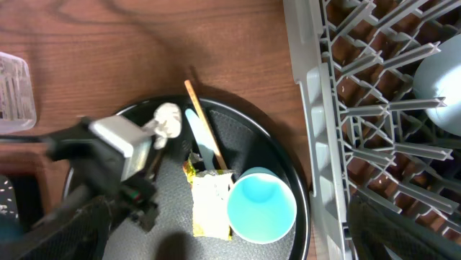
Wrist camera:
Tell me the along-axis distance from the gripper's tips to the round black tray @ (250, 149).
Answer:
0.220 metres.
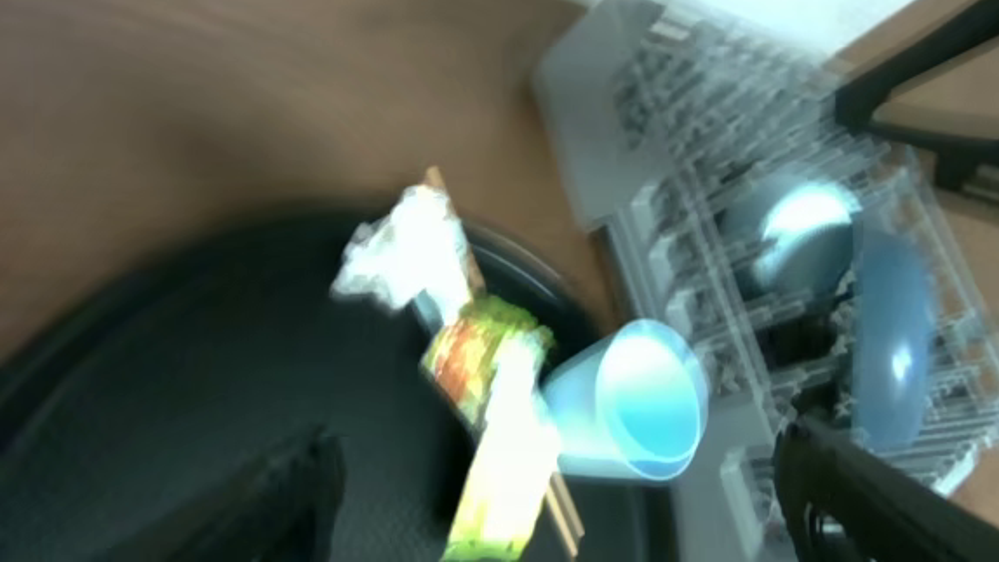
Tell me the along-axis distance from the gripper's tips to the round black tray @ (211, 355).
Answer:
0.141 metres.
